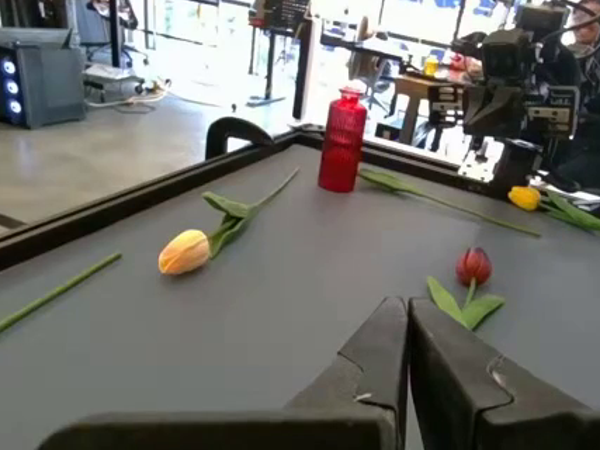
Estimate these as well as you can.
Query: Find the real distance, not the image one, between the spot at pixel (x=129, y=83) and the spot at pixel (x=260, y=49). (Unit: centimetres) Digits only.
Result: 129.7
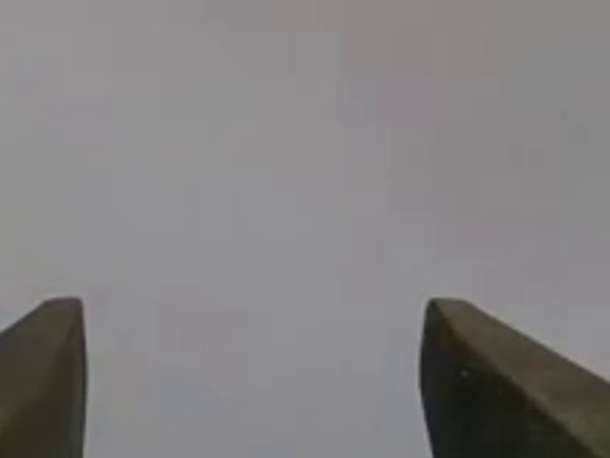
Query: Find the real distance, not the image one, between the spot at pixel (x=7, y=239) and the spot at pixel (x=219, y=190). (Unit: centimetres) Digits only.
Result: 9.5
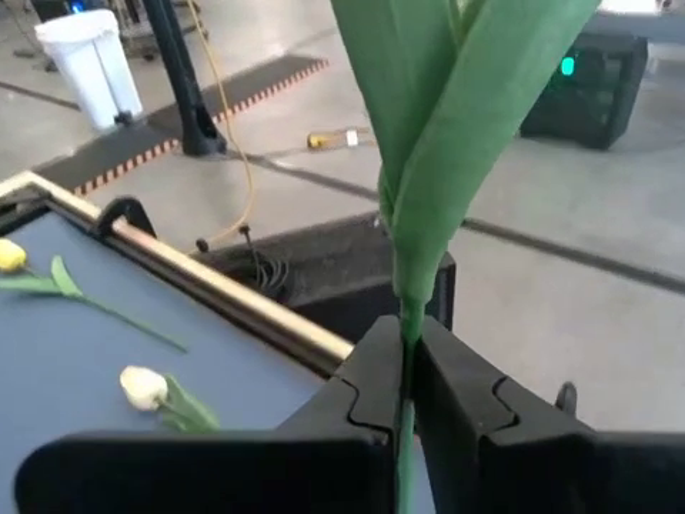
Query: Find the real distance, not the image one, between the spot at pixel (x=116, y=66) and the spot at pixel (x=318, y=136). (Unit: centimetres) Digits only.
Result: 166.4
